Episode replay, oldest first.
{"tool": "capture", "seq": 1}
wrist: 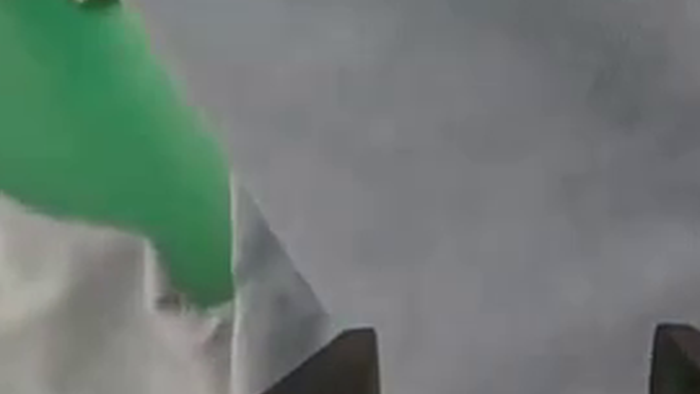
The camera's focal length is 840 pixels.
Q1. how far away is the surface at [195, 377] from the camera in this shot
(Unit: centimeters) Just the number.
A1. 38.2

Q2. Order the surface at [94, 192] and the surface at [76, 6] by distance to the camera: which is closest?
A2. surface at [94, 192]

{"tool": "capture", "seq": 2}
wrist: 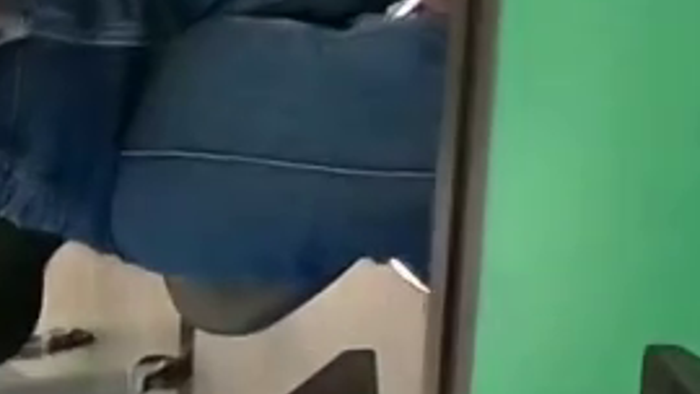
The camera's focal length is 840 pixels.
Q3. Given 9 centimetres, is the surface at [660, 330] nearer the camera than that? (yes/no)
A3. No.

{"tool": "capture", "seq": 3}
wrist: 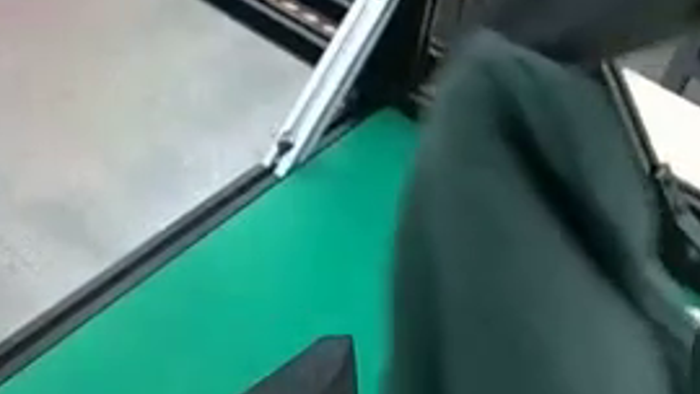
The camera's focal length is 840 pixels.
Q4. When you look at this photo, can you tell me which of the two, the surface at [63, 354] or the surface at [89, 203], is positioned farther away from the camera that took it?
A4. surface at [89, 203]

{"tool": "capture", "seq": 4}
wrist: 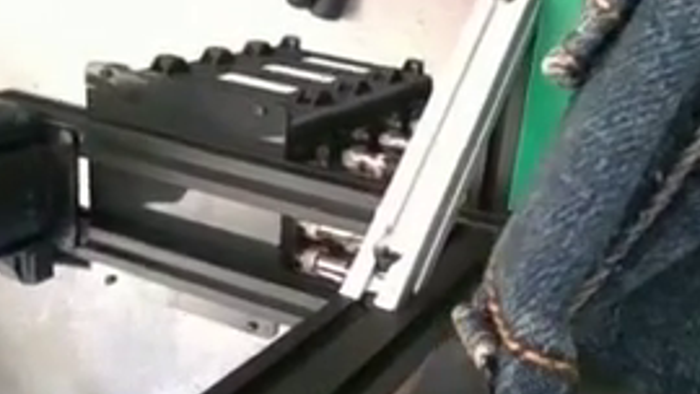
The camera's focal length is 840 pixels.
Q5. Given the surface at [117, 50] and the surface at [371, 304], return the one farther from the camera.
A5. surface at [117, 50]

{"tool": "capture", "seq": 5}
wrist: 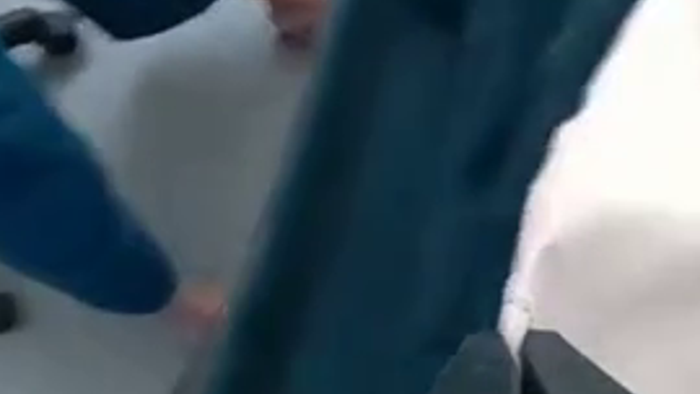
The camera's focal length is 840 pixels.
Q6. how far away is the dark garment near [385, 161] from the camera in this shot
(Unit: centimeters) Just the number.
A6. 24.0

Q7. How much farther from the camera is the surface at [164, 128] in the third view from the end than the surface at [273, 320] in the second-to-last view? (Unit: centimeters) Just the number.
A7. 142.0

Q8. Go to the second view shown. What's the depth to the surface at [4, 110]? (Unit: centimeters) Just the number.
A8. 54.5

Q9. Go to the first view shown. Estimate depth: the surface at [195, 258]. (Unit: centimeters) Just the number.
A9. 42.2

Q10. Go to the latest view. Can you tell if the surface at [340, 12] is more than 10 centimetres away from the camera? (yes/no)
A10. Yes.

